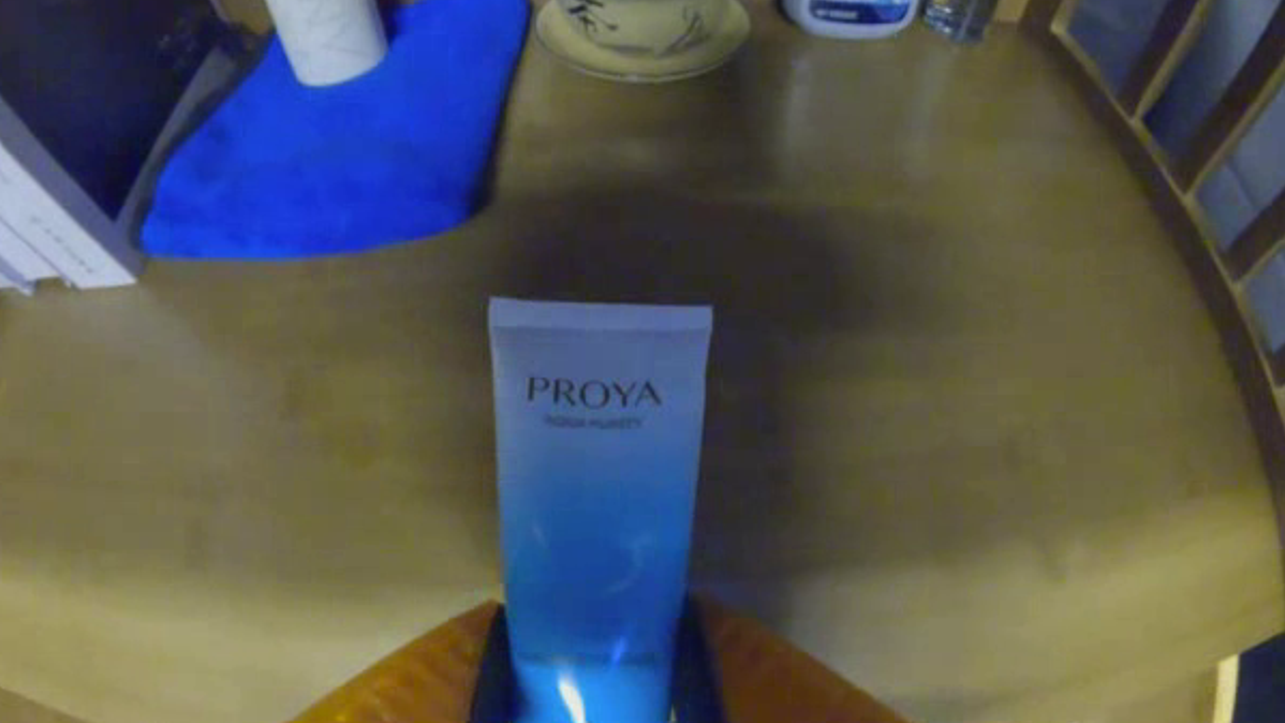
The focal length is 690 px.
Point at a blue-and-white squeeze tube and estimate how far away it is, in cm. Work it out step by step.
Position in the image: (597, 498)
Edge pixels: (502, 561), (687, 568)
Size in the image = sqrt((687 - 502)^2 + (568 - 561)^2) = 185 px
Actual size ≈ 3.3 cm
Depth = focal length * actual size / size in the image = 690 * 3.3 / 185 = 12.3 cm
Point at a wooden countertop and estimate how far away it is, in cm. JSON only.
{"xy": [929, 412], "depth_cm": 18.6}
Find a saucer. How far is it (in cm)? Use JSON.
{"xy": [644, 69], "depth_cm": 25.1}
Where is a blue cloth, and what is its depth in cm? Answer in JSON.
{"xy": [350, 134], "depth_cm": 23.3}
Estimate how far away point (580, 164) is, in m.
0.240
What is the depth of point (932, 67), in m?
0.270
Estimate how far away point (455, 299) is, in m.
0.212
